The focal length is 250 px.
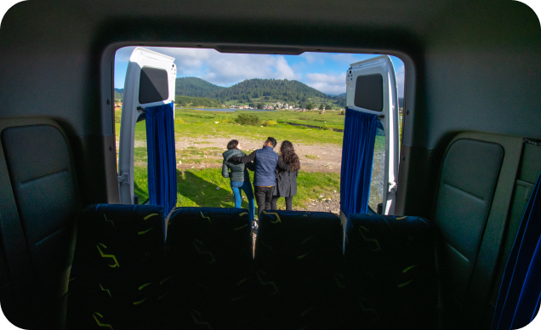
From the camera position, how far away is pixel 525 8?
1164mm

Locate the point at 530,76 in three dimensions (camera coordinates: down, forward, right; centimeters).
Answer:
(-44, 123, 128)

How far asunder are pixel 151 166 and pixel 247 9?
2.60 m

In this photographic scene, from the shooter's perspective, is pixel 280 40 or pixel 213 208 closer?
pixel 213 208

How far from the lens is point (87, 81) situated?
1944mm

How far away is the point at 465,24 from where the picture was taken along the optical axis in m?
1.50

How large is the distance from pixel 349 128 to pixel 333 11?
201cm

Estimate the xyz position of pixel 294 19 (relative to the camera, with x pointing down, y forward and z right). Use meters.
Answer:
(-1.02, 1.76, 0.17)

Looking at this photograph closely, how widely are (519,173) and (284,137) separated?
2047cm

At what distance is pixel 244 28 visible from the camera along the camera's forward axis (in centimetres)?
181

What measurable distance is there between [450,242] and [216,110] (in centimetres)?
3557

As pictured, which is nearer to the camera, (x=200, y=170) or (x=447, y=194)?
(x=447, y=194)

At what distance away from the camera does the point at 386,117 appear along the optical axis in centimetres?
243

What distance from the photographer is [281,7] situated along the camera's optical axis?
1638 mm

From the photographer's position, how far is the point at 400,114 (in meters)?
2.43

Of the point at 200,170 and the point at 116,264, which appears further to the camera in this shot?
the point at 200,170

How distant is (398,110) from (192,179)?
7.31 m

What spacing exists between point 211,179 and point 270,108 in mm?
29349

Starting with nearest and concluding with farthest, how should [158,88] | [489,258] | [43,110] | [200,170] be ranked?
[489,258] < [43,110] < [158,88] < [200,170]

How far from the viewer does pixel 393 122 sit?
2.38 m

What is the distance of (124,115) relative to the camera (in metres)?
2.74

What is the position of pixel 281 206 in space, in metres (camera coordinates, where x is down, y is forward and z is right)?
(1.05, 6.38, 0.29)

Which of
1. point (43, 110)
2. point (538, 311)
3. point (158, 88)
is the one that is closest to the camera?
point (538, 311)
